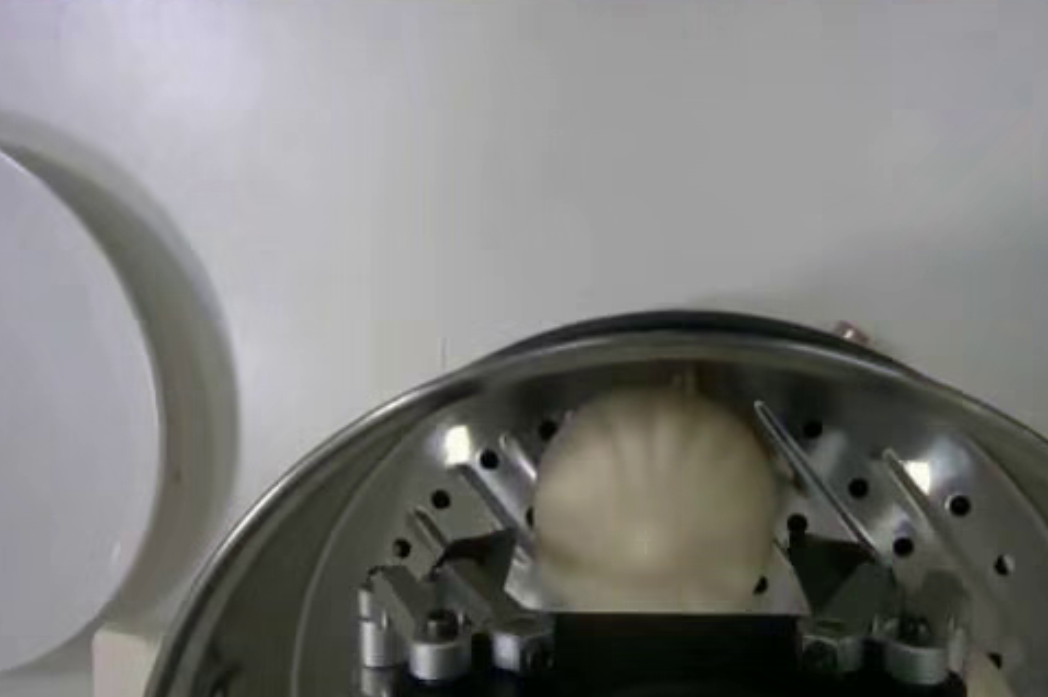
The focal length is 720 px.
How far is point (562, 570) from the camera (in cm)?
21.2
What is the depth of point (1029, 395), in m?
0.37
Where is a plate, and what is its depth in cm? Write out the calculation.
Position in the image: (33, 393)
Endpoints: (36, 178), (36, 656)
Size in pixels = 656 - 178 = 478 px
True size ≈ 27.3 cm
Distance = focal length × true size / size in pixels = 720 × 27.3 / 478 = 41.1 cm
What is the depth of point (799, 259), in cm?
36.9
